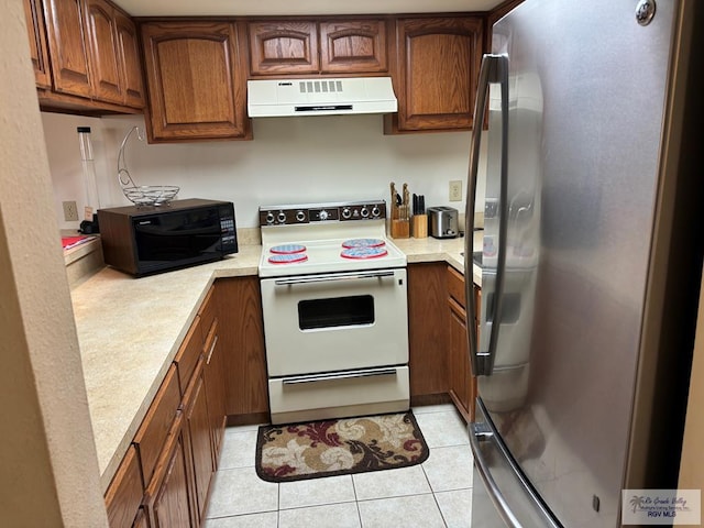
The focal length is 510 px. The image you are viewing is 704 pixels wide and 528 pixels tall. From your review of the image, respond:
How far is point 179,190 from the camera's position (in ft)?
9.36

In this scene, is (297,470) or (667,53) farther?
(297,470)

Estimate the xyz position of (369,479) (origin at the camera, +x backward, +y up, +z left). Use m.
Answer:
(-2.17, -0.91, -0.07)

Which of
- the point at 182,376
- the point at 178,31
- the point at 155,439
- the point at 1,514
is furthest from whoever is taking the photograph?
the point at 178,31

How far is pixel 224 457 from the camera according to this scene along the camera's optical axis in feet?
7.75

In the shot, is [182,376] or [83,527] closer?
[83,527]

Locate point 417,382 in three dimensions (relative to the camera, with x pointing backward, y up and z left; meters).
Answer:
(-2.64, -0.61, -0.34)

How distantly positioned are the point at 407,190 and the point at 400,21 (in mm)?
878

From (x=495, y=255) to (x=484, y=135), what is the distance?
75.7 inches

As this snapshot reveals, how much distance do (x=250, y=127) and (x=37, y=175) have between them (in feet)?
6.95

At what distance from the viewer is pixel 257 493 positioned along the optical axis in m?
2.11

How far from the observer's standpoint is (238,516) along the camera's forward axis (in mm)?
1980

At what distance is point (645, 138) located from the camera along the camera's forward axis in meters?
0.71

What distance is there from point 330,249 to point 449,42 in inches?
47.8

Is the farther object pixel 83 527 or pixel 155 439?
pixel 155 439

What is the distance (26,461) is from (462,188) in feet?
9.07

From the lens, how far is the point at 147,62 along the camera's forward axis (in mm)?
2422

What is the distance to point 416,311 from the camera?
2.54m

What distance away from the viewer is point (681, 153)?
68 cm

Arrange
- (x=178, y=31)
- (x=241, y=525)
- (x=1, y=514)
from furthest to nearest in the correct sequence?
(x=178, y=31), (x=241, y=525), (x=1, y=514)

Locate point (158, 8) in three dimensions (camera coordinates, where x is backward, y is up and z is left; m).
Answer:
(-2.26, 1.13, 0.85)

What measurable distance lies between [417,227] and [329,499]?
1493 millimetres

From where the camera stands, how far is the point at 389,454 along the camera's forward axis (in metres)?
2.32
